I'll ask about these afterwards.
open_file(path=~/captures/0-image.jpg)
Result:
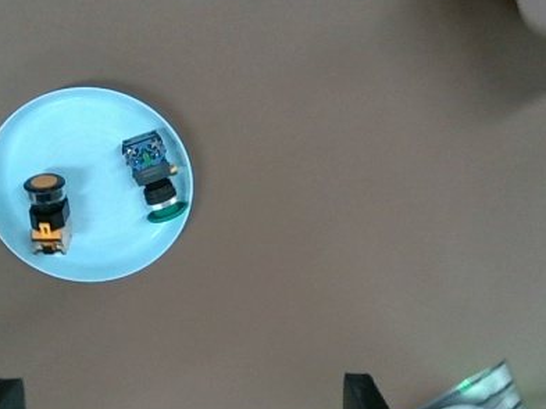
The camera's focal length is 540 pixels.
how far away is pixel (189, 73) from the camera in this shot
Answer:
47.2 cm
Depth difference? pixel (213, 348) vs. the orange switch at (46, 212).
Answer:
13.4 cm
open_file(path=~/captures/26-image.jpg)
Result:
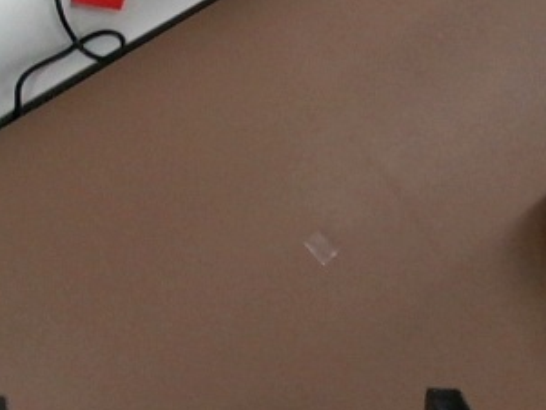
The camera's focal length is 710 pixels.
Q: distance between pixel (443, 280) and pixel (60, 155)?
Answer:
40.3 cm
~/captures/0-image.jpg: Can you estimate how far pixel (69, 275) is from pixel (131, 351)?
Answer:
11.6 cm
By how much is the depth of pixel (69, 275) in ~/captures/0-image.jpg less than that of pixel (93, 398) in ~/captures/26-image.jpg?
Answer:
17.5 cm
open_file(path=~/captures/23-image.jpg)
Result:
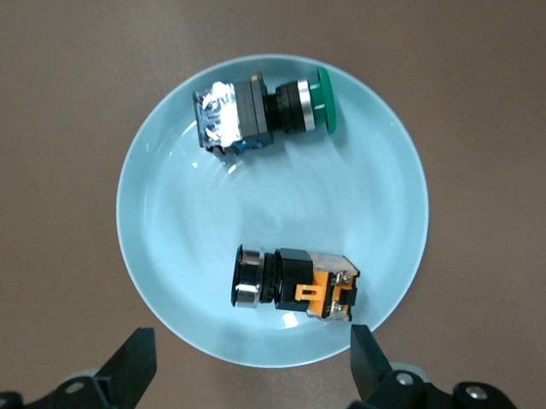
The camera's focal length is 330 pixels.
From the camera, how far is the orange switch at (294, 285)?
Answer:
17.1 cm
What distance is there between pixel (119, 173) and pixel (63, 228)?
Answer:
5.4 cm
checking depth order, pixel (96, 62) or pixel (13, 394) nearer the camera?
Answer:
Pixel (13, 394)
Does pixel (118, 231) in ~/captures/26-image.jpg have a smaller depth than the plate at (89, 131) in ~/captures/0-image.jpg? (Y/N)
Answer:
N
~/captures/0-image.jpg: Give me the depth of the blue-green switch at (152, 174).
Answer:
46.6 cm
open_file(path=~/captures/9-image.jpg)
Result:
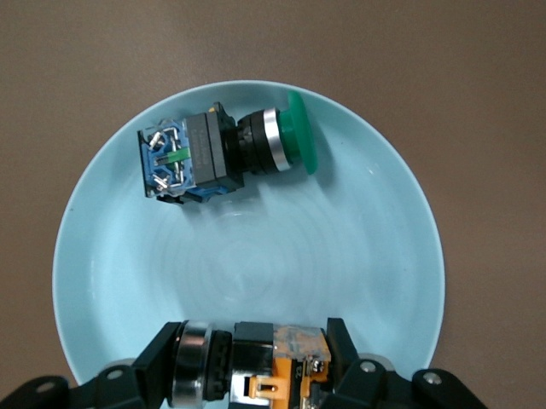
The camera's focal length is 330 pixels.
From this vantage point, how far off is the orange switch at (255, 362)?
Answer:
12.4 cm
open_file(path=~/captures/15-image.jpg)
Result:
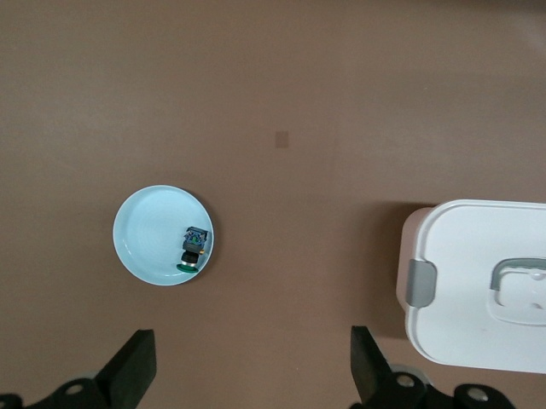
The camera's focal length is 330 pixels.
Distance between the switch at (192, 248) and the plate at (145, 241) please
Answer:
10.1 cm
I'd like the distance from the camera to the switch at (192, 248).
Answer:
58.4 cm
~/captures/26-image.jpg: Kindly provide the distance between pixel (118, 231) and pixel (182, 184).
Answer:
7.8 cm
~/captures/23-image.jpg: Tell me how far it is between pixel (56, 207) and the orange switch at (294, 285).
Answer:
17.1 cm
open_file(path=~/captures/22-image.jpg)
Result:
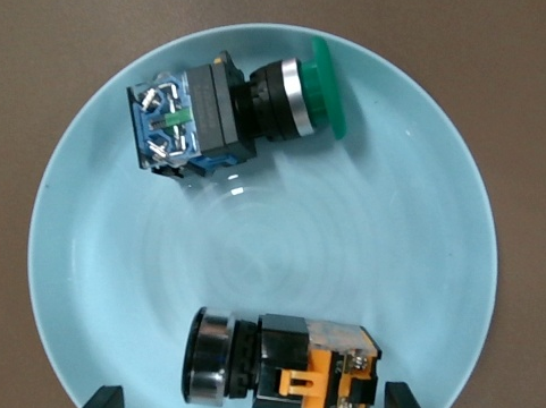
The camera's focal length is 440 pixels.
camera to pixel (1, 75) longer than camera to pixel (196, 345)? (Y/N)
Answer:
Y
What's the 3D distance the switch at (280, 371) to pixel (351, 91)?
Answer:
11.2 cm
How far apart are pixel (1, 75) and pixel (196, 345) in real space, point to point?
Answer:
16.5 cm
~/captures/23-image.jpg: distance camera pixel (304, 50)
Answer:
21.0 cm
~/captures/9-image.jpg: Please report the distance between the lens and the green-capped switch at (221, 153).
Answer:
14.6 cm
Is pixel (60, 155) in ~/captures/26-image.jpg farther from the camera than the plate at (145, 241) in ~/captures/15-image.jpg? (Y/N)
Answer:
Y
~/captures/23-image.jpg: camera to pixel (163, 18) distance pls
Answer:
21.8 cm
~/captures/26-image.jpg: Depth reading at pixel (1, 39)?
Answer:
72.0 cm
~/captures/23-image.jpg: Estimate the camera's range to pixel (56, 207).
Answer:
22.2 cm
